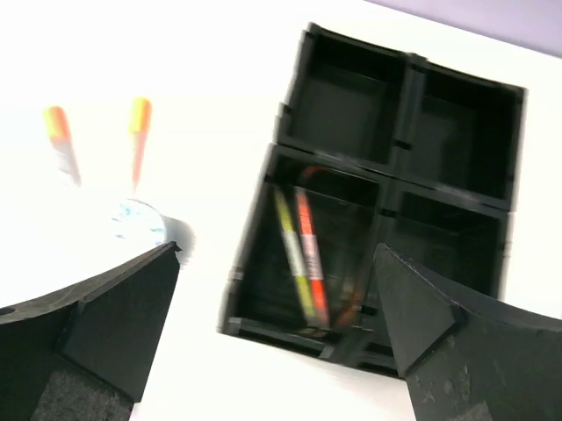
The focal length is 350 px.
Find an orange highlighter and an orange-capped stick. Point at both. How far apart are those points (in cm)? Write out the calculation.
Orange highlighter: pixel (307, 231), depth ≈ 37.6 cm
Orange-capped stick: pixel (55, 118), depth ≈ 37.6 cm
Gap in the image plane ≈ 30.5 cm
Depth gap = 37.6 − 37.6 = 0.0 cm
Straight-line distance = √(gap in the image plane² + depth gap²) = √(30.5² + 0.0²) = 30.5 cm
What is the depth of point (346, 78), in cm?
42.9
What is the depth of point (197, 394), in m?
0.337
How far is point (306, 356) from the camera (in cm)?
35.6
